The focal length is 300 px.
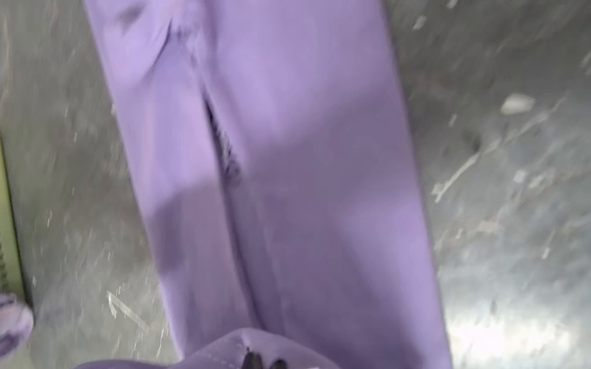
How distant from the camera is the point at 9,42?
302 millimetres

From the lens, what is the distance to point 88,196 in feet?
0.922

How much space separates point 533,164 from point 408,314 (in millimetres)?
84

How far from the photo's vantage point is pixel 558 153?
0.125m

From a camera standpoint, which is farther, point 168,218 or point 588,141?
point 168,218

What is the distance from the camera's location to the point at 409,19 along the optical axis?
0.455ft

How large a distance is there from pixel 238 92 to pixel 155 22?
0.072 metres

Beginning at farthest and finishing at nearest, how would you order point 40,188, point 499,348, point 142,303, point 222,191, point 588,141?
point 40,188, point 142,303, point 222,191, point 499,348, point 588,141

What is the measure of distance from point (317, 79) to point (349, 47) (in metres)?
0.020

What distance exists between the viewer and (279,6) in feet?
0.511

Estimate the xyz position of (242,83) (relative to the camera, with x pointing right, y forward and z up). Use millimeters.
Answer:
(-31, 169, 53)

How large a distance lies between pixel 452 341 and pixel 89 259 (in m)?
0.339

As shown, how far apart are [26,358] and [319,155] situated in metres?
0.648

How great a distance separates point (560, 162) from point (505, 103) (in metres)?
0.029

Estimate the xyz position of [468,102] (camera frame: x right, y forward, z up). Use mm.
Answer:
(72, 134, 32)

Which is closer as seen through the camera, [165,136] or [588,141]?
[588,141]

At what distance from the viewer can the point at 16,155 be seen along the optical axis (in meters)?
0.343

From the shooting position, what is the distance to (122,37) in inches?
7.77

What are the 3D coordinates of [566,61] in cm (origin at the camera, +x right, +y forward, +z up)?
(9.7, 12.0, 4.1)

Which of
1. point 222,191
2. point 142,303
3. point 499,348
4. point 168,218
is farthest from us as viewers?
point 142,303

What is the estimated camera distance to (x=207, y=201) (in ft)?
0.641

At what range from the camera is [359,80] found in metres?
0.149

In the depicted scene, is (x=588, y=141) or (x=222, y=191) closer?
(x=588, y=141)
